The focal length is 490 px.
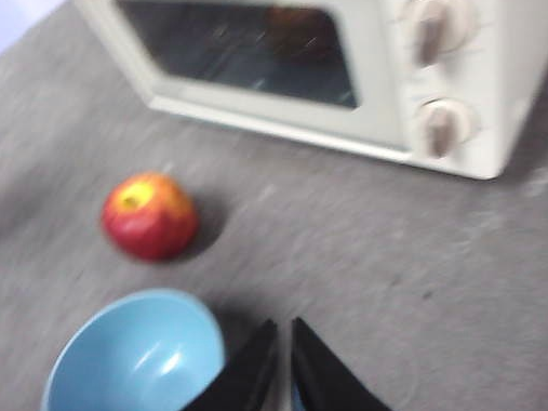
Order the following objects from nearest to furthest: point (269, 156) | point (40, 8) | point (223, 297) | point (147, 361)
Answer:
point (147, 361) → point (223, 297) → point (269, 156) → point (40, 8)

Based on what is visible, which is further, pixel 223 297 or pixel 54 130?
pixel 54 130

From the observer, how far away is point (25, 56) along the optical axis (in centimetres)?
76.7

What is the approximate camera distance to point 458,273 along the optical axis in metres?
0.336

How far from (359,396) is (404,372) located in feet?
0.804

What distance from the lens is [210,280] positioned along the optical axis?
15.65 inches

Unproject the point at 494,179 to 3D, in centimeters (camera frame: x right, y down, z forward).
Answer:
(16.9, -2.0, 37.4)

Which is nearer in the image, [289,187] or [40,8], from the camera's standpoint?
[289,187]

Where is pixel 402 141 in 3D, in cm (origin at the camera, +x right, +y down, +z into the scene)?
(9.6, -4.8, 36.5)

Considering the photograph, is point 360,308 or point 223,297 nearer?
point 360,308

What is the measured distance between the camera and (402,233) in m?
0.369

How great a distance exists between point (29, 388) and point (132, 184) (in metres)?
0.180

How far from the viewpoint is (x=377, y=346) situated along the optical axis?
1.054 ft

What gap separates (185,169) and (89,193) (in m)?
0.108

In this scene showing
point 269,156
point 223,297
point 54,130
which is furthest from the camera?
point 54,130

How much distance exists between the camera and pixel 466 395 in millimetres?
287

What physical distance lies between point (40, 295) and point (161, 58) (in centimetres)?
24.4

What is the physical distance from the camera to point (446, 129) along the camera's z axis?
30.9 cm

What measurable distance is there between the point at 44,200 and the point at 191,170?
0.170 m

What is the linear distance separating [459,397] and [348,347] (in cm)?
7.4

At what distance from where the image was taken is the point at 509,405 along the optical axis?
0.909ft

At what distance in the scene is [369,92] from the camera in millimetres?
345

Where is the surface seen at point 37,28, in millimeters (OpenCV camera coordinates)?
(-390, -292, 822)
